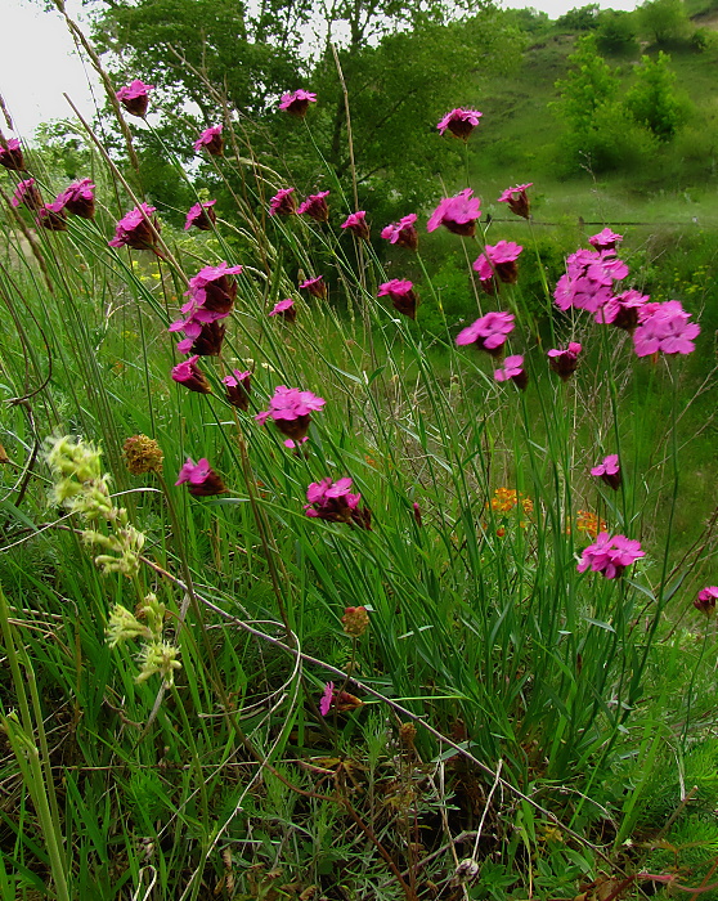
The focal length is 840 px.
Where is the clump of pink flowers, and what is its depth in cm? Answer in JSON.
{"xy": [207, 309], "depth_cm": 38.6}
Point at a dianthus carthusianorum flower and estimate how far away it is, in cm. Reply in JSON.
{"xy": [291, 411], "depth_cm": 37.0}
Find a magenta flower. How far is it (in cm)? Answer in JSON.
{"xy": [589, 279], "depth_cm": 40.1}
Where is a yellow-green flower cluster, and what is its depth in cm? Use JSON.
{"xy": [94, 503], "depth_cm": 25.3}
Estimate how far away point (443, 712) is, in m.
0.468
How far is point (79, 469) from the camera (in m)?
0.249
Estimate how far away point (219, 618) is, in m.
0.469
